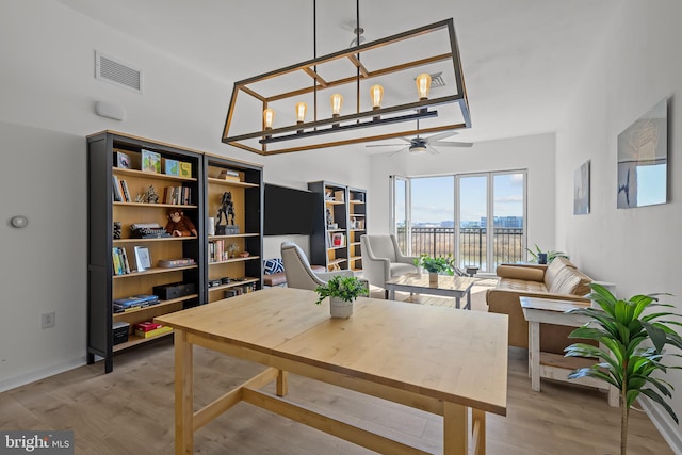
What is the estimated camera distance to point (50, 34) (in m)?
2.57

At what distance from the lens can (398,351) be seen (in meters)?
1.19

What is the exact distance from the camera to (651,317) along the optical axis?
132cm

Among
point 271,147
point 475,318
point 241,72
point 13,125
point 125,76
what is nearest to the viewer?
point 475,318

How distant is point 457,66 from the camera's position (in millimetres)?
1539

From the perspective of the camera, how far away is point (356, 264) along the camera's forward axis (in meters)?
6.80

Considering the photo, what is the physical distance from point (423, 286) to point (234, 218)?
8.03 ft

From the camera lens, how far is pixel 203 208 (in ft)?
11.0

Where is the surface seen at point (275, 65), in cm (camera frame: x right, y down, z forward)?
(-71, -176, 357)

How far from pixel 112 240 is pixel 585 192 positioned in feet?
15.3

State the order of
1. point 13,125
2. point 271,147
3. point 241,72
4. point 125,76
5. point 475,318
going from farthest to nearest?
point 271,147
point 241,72
point 125,76
point 13,125
point 475,318

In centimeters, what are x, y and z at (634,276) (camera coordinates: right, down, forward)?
(206, 34, 230)

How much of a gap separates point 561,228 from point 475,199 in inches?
72.2

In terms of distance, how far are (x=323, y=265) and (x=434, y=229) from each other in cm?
317

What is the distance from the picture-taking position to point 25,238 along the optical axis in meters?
2.48

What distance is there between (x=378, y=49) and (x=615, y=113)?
7.03 ft

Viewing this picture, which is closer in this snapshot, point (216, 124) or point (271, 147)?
point (216, 124)

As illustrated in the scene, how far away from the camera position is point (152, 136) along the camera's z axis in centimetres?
328

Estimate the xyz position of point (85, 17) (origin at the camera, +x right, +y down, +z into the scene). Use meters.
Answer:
(-2.15, -1.77, 2.76)

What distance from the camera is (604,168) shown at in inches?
117

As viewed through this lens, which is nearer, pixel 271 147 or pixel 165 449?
pixel 165 449

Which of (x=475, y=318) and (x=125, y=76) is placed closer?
(x=475, y=318)

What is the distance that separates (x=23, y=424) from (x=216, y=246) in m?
2.04
